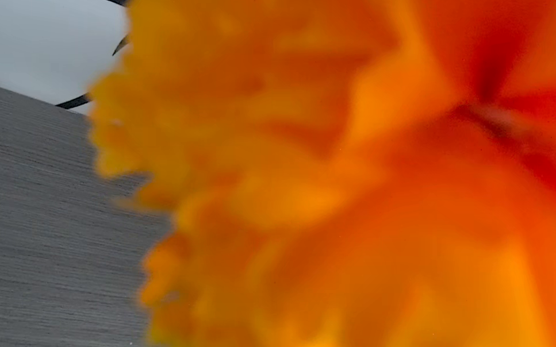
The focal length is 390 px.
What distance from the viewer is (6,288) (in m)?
0.292

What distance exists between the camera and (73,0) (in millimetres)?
373

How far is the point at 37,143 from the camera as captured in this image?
0.388m

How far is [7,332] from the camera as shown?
273mm

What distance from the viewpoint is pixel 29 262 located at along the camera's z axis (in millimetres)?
311

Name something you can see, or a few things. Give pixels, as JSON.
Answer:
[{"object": "orange marigold", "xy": [466, 188]}]

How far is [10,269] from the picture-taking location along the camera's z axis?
0.302m

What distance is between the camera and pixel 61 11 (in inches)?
14.83

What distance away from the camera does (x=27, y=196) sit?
34.8 centimetres
